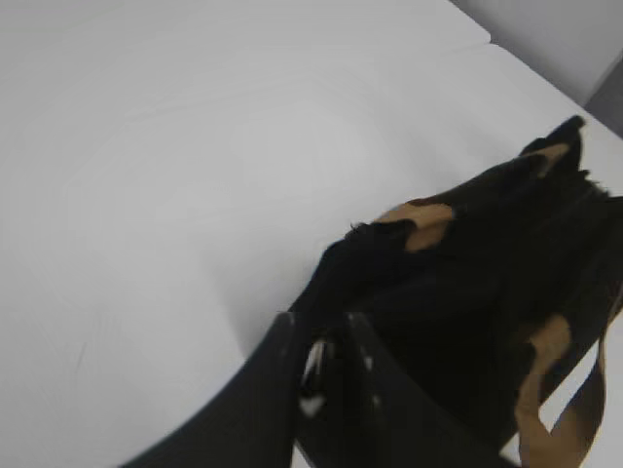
Question: What's the distance to pixel [366, 128] from the camera position?
Options: 30 centimetres | 49 centimetres | 132 centimetres | 80 centimetres
Answer: 49 centimetres

Question: Is pixel [442, 150] nearer to the point the photo was taken from than pixel [167, 367]?
Options: Yes | No
Answer: No

Question: Can you tell how far pixel [396, 114] is from the camera?
Options: 51 centimetres | 27 centimetres
Answer: 51 centimetres

Question: Can you tell if pixel [296, 163] is more than 80 centimetres away from the camera?
Options: No | Yes
Answer: No

Question: what is distance of pixel [217, 126] to the camera
Options: 193 centimetres | 45 centimetres | 93 centimetres
Answer: 45 centimetres

